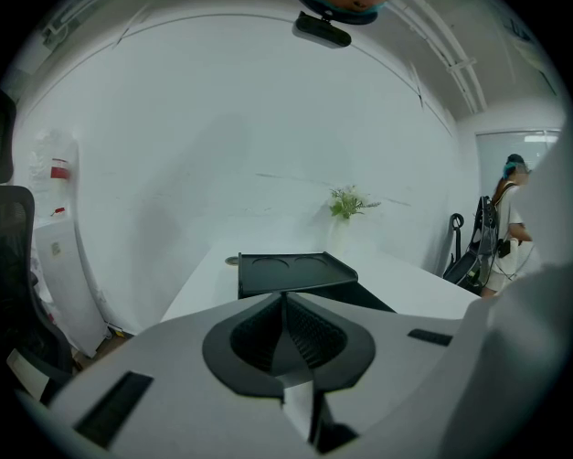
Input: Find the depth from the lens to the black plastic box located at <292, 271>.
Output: Roughly 28.3cm.
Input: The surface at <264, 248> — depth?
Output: Roughly 57.2cm.
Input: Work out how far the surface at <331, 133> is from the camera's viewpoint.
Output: Roughly 53.2cm.
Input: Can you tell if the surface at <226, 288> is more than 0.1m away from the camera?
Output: Yes.
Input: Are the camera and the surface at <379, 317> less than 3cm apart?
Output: No.
